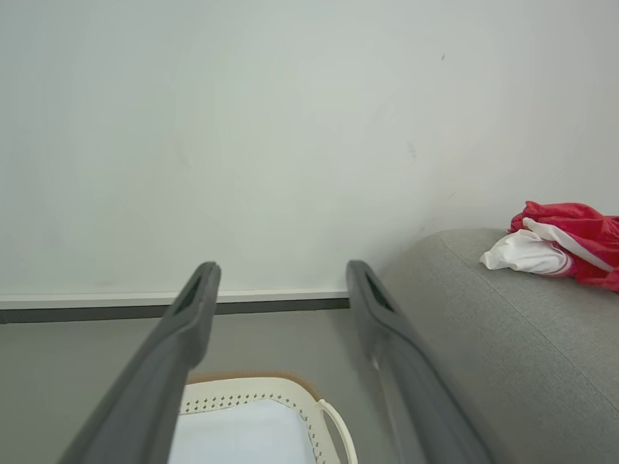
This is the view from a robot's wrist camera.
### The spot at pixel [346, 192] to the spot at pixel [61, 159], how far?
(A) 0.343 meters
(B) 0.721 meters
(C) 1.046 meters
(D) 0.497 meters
D

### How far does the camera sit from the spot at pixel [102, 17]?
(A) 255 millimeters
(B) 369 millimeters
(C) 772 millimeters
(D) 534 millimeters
B

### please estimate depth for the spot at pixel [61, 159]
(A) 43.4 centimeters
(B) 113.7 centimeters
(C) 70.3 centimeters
A

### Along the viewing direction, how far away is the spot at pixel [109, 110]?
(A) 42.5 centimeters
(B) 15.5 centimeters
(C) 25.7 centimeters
A

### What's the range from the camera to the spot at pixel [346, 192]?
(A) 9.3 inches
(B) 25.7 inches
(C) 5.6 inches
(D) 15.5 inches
B

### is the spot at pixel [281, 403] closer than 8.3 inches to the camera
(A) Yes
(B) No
B

